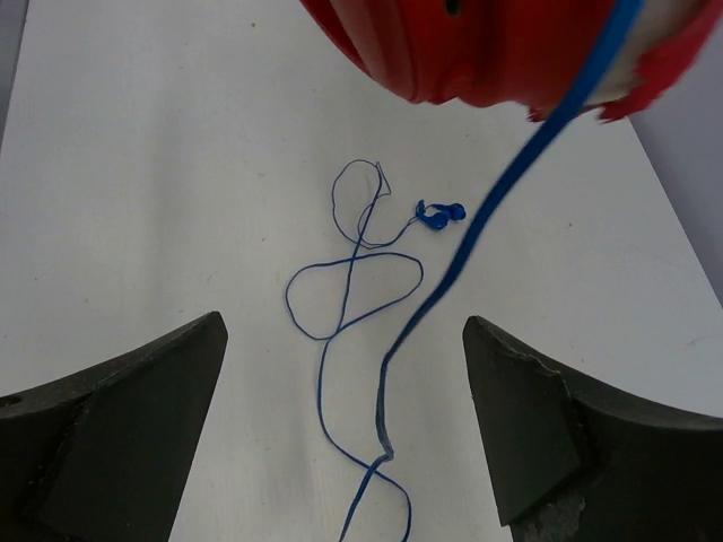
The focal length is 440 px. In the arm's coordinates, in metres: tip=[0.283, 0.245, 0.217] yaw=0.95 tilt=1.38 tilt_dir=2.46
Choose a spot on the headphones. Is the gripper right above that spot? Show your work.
Headphones: pixel (453, 211)
Where the gripper would land: (272, 422)
Gap right in the picture: about 0.153 m
Gap up in the picture: about 0.203 m
Picture right, in the arm's axes = (cos(yaw), sin(yaw)) = (cos(0.95), sin(0.95)) = (0.582, 0.813)
Picture up, in the arm's axes = (-sin(yaw), cos(yaw)) = (-0.813, 0.582)
Move = gap right * picture right + gap up * picture up = 0.153 * (0.582, 0.813) + 0.203 * (-0.813, 0.582) = (-0.076, 0.243) m
Target = tip + move = (0.283, 0.245) + (-0.076, 0.243) = (0.207, 0.488) m
Distance to move = sqrt((-0.076)^2 + 0.243^2) = 0.255 m
Lined up (within 0.02 m)? 0.255 >= 0.02, so no
